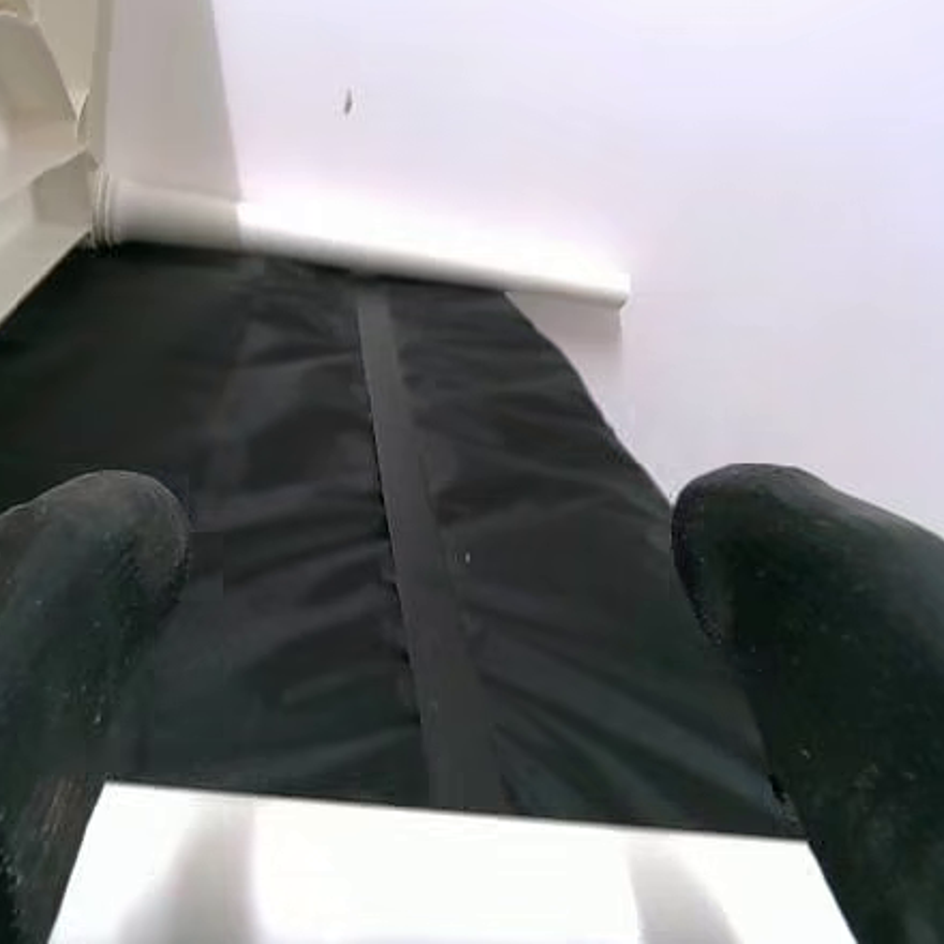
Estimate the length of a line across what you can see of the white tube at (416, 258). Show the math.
True span ~ 33.5 cm
Edges: (95, 208), (629, 292)
Span in the image = sqrt((629 - 95)**2 + (292 - 208)**2) = 541 px
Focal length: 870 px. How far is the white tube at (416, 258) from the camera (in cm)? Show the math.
Depth = focal length * true span / span in the image = 870 * 33.5 / 541 = 53.9 cm
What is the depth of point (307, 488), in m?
0.33
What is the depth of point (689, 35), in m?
0.48
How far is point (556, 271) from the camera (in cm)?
53.6
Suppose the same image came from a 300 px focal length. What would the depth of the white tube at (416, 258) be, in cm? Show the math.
Depth = focal length * true span / span in the image = 300 * 33.5 / 541 = 18.6 cm
